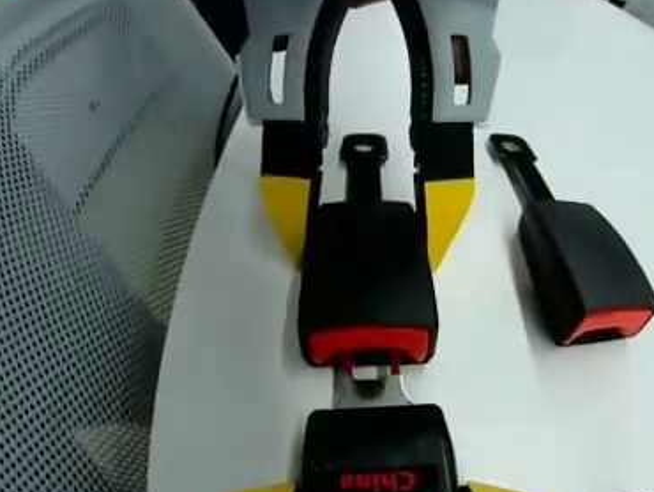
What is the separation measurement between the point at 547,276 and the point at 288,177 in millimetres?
122

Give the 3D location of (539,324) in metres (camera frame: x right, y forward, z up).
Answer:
(0.100, 0.154, -0.035)

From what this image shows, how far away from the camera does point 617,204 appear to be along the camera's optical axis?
0.204 metres

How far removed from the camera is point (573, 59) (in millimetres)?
383

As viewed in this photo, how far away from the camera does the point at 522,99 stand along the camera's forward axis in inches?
11.39

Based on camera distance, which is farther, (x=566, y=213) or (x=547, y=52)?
(x=547, y=52)

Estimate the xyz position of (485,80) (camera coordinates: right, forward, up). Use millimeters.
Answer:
(61, 132, 69)

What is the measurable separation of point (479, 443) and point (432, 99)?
139 mm

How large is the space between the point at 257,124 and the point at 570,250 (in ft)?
0.480

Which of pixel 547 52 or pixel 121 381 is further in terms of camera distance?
pixel 547 52

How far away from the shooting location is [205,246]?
201mm

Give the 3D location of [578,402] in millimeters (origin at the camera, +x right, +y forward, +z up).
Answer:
(111, 128, -66)

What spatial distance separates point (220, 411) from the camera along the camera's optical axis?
0.142 m

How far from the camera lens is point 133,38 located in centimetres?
21.5

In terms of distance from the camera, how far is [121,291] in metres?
0.187

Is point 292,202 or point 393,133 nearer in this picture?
point 292,202

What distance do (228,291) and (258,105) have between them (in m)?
0.089

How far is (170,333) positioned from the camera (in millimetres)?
168

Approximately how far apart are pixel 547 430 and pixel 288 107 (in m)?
0.171

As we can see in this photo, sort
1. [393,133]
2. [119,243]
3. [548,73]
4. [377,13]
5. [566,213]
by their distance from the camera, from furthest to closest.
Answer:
1. [377,13]
2. [548,73]
3. [393,133]
4. [119,243]
5. [566,213]

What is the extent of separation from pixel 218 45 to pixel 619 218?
0.348 metres

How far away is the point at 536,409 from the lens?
129 millimetres

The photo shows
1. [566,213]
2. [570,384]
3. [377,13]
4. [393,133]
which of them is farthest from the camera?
[377,13]
